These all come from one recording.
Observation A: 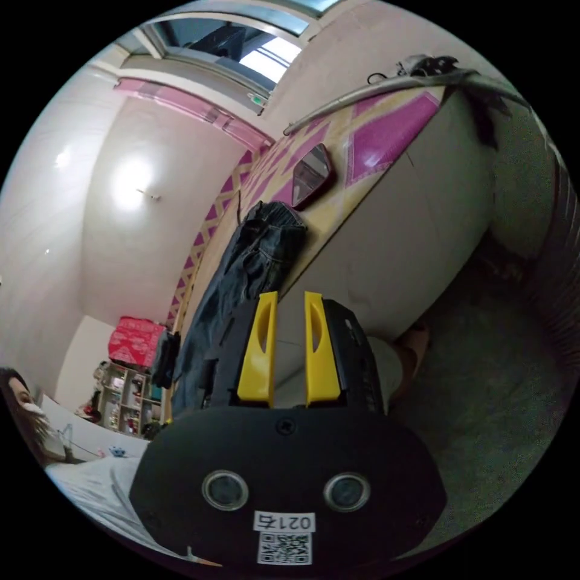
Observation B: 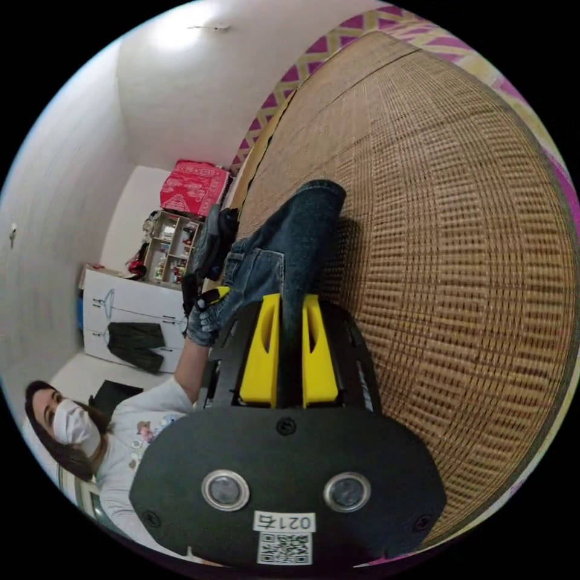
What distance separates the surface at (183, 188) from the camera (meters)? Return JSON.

{"result_m": 1.81}

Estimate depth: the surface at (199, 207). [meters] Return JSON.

{"result_m": 1.94}

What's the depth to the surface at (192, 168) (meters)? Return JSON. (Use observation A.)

{"result_m": 1.25}

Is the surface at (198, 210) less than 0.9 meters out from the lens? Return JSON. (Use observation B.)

{"result": false}

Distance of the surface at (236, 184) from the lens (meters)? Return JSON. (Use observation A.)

{"result_m": 1.50}

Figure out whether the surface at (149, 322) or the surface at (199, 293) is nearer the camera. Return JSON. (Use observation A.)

{"result": "surface at (199, 293)"}

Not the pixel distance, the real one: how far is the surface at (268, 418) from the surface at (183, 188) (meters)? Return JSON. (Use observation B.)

{"result_m": 2.76}

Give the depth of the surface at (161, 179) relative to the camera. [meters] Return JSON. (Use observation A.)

{"result_m": 1.21}

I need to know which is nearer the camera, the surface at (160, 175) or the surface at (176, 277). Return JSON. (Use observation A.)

{"result": "surface at (160, 175)"}

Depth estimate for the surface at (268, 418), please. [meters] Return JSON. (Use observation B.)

{"result_m": 0.05}

